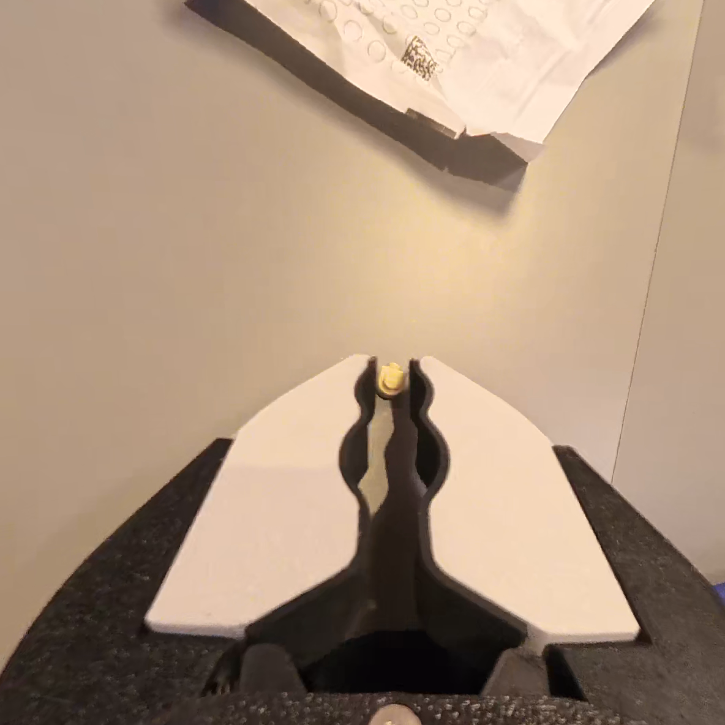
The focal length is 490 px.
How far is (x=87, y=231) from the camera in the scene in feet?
0.513

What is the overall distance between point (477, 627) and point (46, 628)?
56 mm

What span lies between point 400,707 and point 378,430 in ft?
0.321

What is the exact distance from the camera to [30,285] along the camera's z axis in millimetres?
150

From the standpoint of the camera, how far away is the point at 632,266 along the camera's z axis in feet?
0.559

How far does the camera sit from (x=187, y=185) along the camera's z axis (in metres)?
0.164

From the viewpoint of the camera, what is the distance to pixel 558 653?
0.058 meters

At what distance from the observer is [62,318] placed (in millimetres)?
148

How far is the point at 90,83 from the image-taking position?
0.170 meters

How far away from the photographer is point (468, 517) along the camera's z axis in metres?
0.077

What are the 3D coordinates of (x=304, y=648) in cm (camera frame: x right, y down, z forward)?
(-0.8, 4.1, 6.9)

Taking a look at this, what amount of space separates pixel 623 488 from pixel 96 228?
0.778ft

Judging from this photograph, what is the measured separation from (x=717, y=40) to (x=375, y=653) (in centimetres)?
40.1

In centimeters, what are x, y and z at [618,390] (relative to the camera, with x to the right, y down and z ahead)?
(8.5, 1.0, 15.7)

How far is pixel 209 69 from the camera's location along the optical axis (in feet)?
0.578

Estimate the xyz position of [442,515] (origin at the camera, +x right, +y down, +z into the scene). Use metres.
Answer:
(0.013, 0.025, 0.078)
